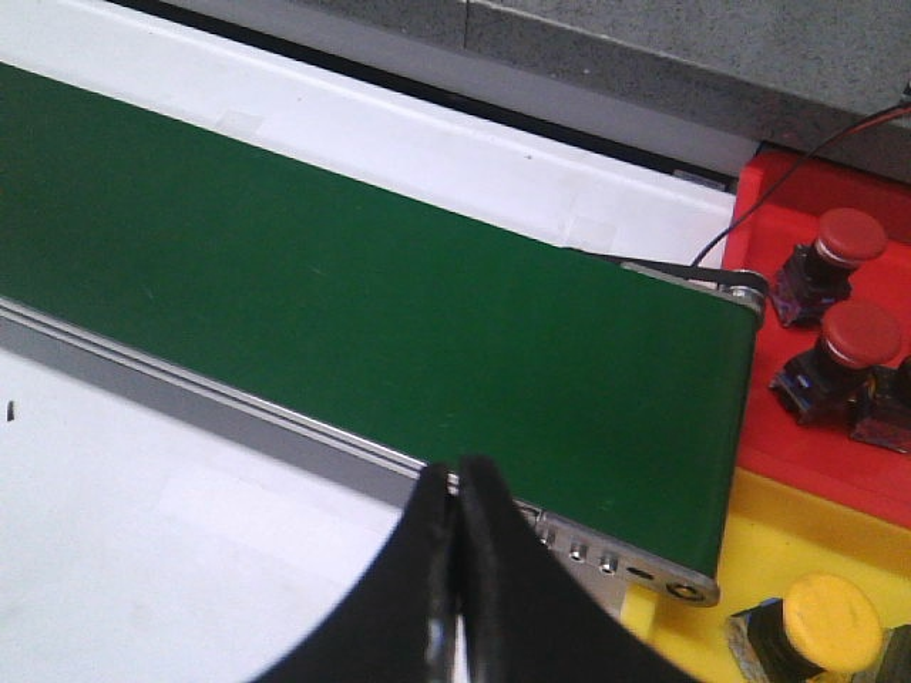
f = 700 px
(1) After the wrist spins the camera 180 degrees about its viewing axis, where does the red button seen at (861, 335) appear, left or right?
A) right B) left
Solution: B
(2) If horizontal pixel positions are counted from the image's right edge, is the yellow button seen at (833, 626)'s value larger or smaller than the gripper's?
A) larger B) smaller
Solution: B
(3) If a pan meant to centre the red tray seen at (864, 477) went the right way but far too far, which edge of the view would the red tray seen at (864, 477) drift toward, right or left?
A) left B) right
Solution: A
